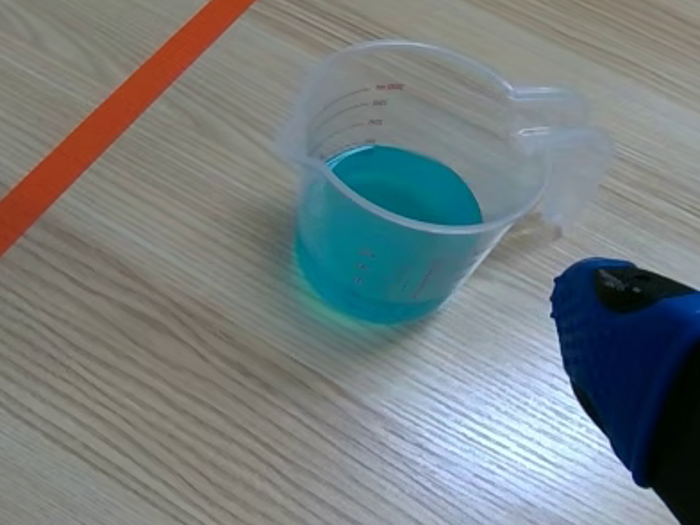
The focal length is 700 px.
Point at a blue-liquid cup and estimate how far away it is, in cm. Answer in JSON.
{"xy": [384, 225], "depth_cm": 24.1}
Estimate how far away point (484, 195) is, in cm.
30.2
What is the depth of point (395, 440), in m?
0.292
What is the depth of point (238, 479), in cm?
27.6
